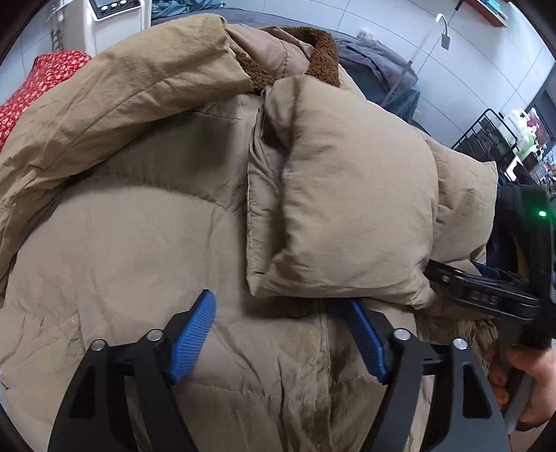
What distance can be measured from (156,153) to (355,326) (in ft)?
0.495

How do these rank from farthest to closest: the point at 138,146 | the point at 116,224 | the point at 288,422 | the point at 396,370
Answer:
the point at 138,146
the point at 116,224
the point at 288,422
the point at 396,370

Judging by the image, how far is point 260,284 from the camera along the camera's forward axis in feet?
0.299

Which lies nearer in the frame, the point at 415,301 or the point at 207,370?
the point at 207,370

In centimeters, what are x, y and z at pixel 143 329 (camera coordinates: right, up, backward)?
(-6.1, -4.6, -7.7)

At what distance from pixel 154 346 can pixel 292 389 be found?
0.214 ft

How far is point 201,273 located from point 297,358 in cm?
6.4

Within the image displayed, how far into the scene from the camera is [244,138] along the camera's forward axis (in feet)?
0.520

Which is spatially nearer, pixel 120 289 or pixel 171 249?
pixel 120 289

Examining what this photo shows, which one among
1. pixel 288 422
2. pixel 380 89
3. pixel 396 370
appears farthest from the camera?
pixel 380 89

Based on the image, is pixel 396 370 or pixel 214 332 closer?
pixel 396 370

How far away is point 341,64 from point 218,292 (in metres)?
0.809

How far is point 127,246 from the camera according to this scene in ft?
0.299

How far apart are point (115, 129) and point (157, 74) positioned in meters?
0.036

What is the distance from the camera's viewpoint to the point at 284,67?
0.216 metres

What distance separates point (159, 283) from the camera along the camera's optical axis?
0.299 ft

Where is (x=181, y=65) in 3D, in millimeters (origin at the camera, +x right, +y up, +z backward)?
(-47, 80, -78)

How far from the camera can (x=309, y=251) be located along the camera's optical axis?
0.083m

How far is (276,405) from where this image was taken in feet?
0.253

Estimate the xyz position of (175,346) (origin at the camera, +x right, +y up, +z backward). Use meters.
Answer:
(-0.038, -0.044, -0.065)

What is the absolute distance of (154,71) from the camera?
73 millimetres

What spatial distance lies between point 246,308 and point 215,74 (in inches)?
4.75

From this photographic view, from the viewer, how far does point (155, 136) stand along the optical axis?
0.399ft
